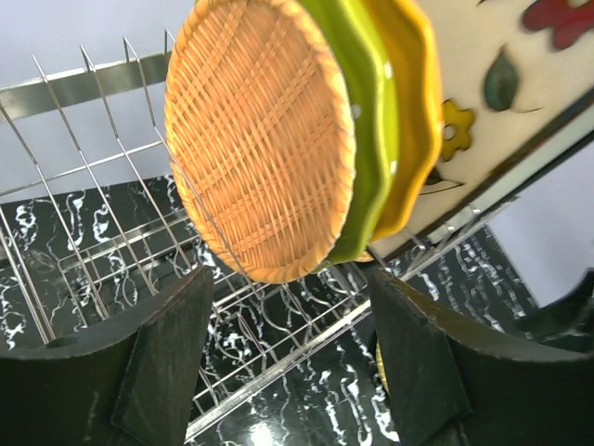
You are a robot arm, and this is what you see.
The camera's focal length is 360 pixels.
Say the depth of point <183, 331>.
10.2 centimeters
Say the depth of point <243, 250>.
25.0 centimeters
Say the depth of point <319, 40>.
15.9 centimeters
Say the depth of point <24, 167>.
51.9 centimeters
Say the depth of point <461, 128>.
20.9 centimeters
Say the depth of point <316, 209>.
18.9 centimeters
